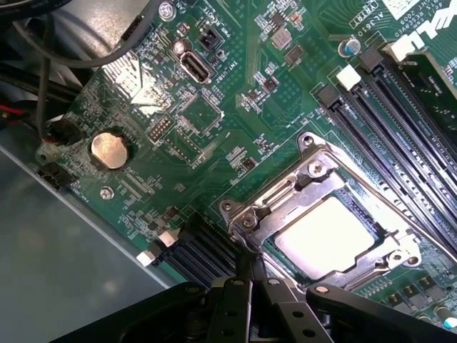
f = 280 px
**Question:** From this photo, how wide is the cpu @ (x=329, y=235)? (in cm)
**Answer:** 4.3 centimeters, roughly.

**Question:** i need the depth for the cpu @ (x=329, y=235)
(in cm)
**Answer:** Its depth is about 15.1 centimeters.

